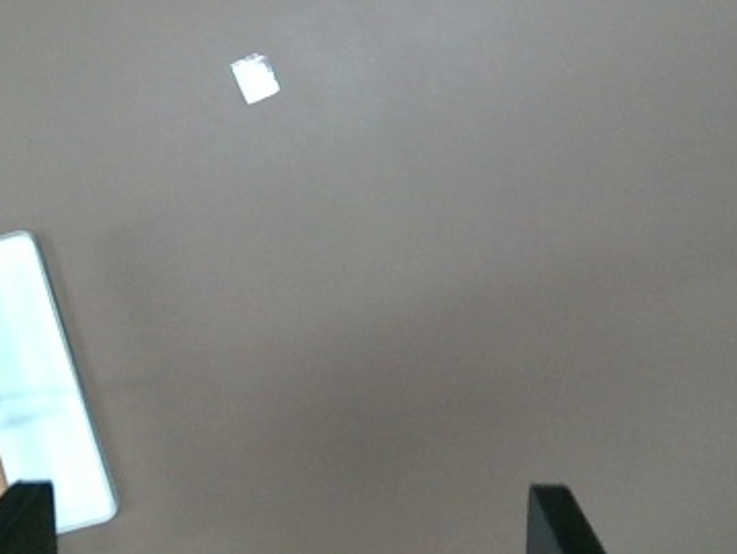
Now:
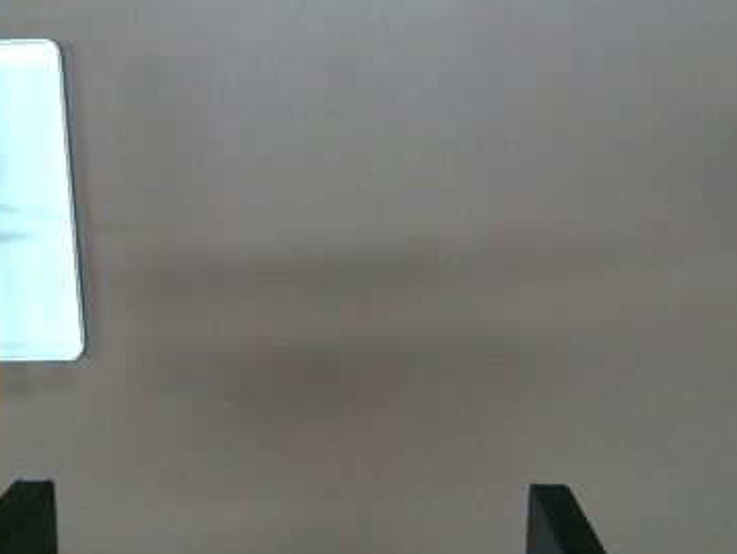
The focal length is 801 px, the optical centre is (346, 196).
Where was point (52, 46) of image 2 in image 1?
[27, 238]
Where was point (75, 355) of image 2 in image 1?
[109, 515]
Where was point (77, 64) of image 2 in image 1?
[52, 249]
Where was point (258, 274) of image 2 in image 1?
[257, 400]
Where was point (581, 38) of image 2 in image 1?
[492, 113]
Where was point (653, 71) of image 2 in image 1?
[567, 125]
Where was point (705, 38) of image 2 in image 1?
[605, 84]
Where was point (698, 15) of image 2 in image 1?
[593, 65]
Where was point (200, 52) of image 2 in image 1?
[157, 212]
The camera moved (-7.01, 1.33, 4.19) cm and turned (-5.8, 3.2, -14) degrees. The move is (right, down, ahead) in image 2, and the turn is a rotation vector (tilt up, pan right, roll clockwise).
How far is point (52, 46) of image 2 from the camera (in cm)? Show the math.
Same point in image 1: (27, 238)
Lens distortion: small
With the camera's turn undone = (27, 238) rotated by (5.8, -3.2, 14) degrees = (-18, 71)
Parallax in x = -18 - 52 = -70 px
Pixels from centre = -18 - 346 = -364 px
Depth = (focal length * move right - pixels from centre * move ahead) / parallax = (801 * (-7.01) - (-364) * 4.19) / (-70) = (-5615.01 - (-1525.16)) / (-70) = -4089.85 / (-70) = 58.4 cm
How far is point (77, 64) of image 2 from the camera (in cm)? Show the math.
Same point in image 1: (52, 249)
Lens distortion: small
With the camera's turn undone = (52, 249) rotated by (5.8, -3.2, 14) degrees = (5, 89)
Parallax in x = 5 - 77 = -72 px
Pixels from centre = 5 - 346 = -341 px
Depth = (focal length * move right - pixels from centre * move ahead) / parallax = (801 * (-7.01) - (-341) * 4.19) / (-72) = (-5615.01 - (-1428.79)) / (-72) = -4186.22 / (-72) = 58.1 cm
